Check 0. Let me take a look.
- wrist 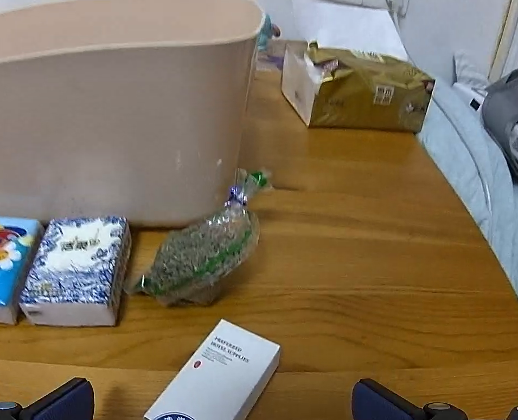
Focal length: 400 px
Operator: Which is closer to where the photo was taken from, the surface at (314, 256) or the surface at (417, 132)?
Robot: surface at (314, 256)
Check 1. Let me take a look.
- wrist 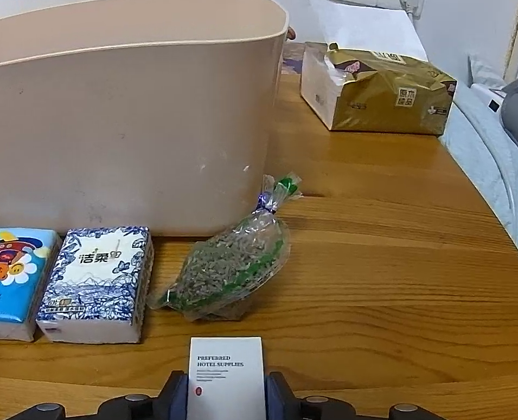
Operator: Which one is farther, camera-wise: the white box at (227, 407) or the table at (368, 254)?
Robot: table
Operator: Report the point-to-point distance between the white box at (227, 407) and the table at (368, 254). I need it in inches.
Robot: 5.6
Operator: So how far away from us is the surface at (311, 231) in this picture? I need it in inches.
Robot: 9.8
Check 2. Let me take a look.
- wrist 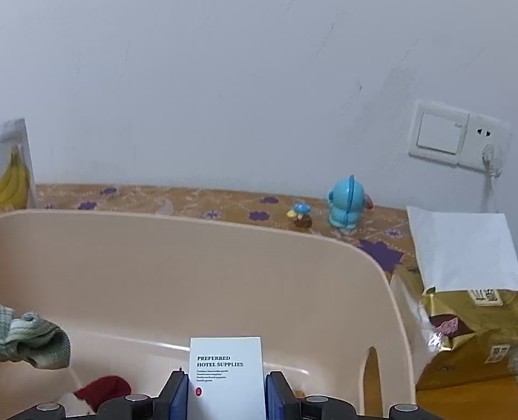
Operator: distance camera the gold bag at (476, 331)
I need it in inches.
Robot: 10.7
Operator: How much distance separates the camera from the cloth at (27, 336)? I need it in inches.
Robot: 6.9
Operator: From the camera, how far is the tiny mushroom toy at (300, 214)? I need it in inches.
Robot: 20.8
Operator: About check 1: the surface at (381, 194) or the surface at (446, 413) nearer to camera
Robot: surface at (446, 413)
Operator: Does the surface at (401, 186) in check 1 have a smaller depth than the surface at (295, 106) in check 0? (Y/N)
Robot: Y
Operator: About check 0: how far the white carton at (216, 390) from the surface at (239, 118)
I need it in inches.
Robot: 5.4
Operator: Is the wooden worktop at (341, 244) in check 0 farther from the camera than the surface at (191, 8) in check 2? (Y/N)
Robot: N
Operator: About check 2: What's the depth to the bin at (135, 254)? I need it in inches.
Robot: 11.4
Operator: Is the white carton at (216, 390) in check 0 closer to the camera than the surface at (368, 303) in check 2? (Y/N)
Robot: Y
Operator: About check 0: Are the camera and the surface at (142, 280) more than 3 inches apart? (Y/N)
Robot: Y
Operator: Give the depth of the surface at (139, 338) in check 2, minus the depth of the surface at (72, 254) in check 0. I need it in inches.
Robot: 4.8
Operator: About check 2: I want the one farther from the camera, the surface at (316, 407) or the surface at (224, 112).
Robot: surface at (224, 112)
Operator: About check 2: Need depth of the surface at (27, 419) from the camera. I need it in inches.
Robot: 2.8
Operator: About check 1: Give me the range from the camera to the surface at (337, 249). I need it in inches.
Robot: 9.4
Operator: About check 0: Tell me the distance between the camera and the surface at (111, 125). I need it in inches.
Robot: 7.2
